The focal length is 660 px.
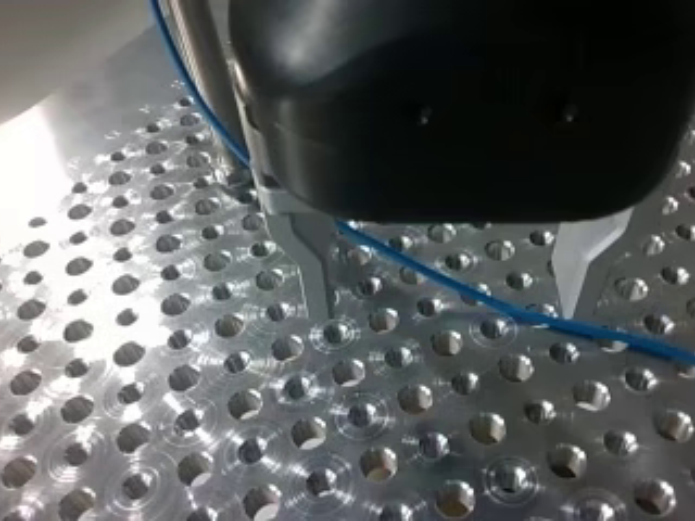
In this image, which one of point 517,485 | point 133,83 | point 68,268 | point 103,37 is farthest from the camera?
point 103,37

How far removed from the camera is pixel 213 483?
0.16 metres

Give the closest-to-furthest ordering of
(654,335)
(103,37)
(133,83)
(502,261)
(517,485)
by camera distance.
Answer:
(517,485), (654,335), (502,261), (133,83), (103,37)

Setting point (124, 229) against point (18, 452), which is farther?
point (124, 229)

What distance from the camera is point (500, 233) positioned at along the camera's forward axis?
8.18 inches

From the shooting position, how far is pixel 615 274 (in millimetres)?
191

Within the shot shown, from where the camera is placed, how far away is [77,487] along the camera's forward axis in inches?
6.58

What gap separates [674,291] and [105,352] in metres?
0.17

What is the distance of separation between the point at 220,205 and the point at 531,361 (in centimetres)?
12.2

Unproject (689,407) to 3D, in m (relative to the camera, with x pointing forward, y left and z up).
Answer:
(0.158, -0.085, -0.037)

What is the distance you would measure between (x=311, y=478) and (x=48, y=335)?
0.10 metres

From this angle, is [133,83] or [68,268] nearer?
[68,268]

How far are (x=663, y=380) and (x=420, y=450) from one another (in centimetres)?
6.6

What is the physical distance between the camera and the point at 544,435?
0.16 metres

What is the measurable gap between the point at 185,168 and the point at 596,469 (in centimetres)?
17.7

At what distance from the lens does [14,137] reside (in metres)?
0.28

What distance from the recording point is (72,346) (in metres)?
0.20

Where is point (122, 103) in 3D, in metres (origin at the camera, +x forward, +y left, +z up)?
(0.290, 0.094, 0.066)

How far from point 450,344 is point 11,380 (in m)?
0.12

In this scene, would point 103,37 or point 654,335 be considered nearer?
point 654,335

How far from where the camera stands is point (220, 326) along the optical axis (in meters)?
0.20

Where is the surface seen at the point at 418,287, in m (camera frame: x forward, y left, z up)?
(0.197, -0.021, -0.008)

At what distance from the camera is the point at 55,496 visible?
0.17 metres
